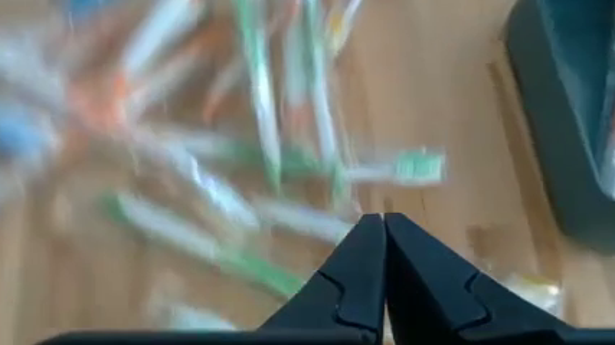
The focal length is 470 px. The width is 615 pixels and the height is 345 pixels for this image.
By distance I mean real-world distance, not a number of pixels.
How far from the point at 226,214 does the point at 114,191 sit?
5.6cm

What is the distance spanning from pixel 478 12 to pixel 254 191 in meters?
0.207

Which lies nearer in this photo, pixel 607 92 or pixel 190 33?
pixel 190 33

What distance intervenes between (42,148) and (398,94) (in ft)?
0.620

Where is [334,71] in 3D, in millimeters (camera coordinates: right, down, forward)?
(17, -61, 279)

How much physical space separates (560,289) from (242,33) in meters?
0.232

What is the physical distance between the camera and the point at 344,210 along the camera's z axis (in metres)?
0.249

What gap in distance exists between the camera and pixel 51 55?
0.778 ft

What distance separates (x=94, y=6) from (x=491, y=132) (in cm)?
23.6

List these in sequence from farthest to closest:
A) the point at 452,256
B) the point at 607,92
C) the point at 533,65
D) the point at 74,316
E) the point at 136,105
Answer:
1. the point at 607,92
2. the point at 533,65
3. the point at 136,105
4. the point at 74,316
5. the point at 452,256

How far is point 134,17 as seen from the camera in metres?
0.243

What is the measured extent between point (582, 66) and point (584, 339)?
0.341 m

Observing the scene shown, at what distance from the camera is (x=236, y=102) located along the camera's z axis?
0.253 m

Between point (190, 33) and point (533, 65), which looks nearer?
point (190, 33)

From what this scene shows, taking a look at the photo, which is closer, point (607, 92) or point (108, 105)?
point (108, 105)

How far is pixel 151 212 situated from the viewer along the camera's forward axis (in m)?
0.227

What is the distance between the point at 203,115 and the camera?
0.248 m

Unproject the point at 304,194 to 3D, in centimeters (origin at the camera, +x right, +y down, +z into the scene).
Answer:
(-0.1, 1.1, 24.7)

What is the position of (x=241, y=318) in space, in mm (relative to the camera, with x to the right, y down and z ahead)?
(-31, 68, 226)

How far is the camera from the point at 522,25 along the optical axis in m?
0.283

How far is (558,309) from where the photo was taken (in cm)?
25.7

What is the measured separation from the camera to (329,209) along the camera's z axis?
24.6 centimetres

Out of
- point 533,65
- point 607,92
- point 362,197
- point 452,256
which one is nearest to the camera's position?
point 452,256
